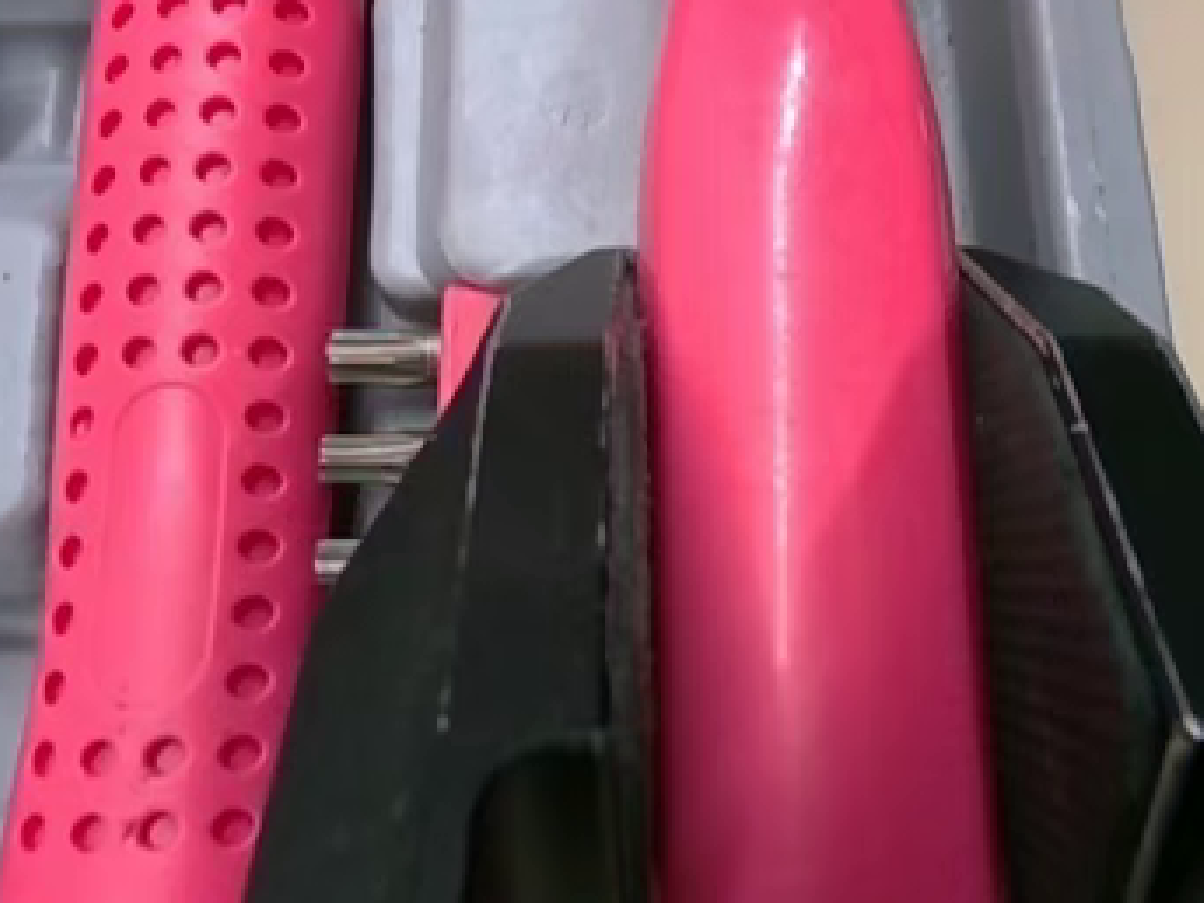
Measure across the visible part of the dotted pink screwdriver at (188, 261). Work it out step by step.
True span ≈ 2.0 cm
Endpoints: (71, 246), (345, 281)
Apparent span = √((345 − 71)² + (281 − 246)²) = 276 px
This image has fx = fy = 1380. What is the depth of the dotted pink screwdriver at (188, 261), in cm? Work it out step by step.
Distance = focal length × true span / apparent span = 1380 × 2.0 / 276 = 10.0 cm
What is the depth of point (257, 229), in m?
0.101
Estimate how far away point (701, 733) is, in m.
0.075
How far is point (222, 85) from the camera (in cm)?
10.3
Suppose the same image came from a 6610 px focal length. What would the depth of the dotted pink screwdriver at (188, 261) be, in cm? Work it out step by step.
Distance = focal length × true span / apparent span = 6610 × 2.0 / 276 = 47.9 cm
